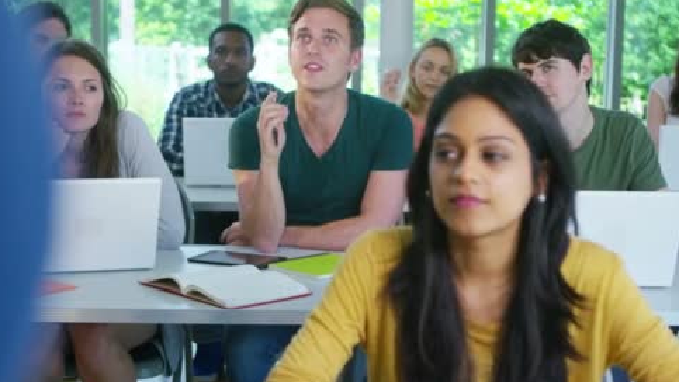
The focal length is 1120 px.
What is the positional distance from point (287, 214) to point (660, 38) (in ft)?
18.4

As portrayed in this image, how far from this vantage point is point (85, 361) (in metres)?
2.80

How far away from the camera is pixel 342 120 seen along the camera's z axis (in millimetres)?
3197

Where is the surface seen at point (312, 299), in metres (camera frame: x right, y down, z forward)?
(-0.06, 0.24, 2.42)

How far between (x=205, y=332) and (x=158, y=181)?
1.51 meters

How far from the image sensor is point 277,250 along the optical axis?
2991 mm

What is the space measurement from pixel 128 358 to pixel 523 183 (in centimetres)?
150

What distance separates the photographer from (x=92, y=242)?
262 centimetres

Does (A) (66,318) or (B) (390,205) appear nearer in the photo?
(A) (66,318)

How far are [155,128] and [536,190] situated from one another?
6299 millimetres

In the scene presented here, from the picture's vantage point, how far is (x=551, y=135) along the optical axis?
67.8 inches

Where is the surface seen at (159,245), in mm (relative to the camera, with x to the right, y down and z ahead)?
(-483, 145, 2996)

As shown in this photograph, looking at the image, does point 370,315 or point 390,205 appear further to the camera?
point 390,205

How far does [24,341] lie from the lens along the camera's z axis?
0.50m

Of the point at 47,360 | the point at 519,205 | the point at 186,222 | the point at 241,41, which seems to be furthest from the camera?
the point at 241,41

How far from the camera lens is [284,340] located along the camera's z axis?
2.72m

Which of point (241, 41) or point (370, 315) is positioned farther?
point (241, 41)

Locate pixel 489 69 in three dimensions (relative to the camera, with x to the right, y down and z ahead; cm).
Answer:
(24, -19, 177)

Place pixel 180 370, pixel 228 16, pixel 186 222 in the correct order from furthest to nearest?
1. pixel 228 16
2. pixel 186 222
3. pixel 180 370

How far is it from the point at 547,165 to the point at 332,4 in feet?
5.36

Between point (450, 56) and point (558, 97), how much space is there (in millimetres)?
2721

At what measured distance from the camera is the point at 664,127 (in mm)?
4026

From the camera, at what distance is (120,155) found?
3004 millimetres
